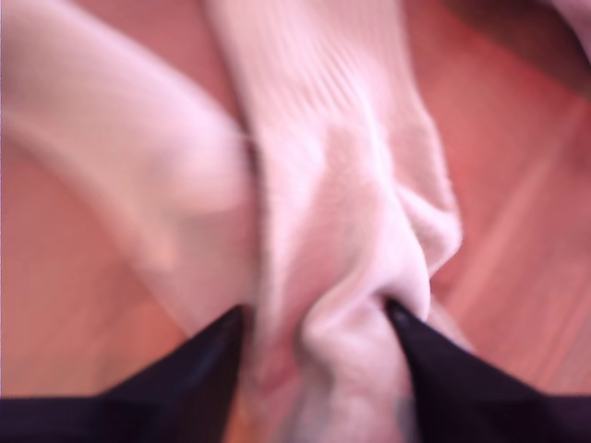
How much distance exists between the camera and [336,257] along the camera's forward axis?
136 millimetres

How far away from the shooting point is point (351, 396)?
112mm

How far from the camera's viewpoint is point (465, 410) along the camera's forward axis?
8.3 centimetres

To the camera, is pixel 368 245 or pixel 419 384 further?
pixel 368 245

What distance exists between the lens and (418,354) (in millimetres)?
104

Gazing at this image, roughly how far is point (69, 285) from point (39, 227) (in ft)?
0.068

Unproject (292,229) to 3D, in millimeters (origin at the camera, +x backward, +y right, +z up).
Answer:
(-139, -3, -1)

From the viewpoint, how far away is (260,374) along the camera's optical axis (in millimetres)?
132

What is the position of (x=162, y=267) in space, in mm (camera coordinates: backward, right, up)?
(-137, -45, -13)

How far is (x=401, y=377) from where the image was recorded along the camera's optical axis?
113mm

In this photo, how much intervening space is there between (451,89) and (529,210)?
0.052 metres

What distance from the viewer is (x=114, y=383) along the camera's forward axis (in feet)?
0.421

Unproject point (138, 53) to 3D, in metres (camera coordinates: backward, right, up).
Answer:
(-0.143, -0.056, 0.059)

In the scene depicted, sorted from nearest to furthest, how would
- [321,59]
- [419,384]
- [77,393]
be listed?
[419,384] < [77,393] < [321,59]

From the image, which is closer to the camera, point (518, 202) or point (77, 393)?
point (77, 393)

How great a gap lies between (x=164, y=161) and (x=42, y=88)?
0.157 feet

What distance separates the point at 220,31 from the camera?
147 millimetres

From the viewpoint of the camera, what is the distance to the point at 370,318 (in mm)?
124

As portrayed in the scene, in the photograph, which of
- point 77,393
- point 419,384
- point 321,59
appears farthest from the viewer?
point 321,59

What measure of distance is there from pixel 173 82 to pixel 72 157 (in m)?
0.041

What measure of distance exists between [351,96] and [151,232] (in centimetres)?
8.3

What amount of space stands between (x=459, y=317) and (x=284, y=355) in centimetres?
6.1
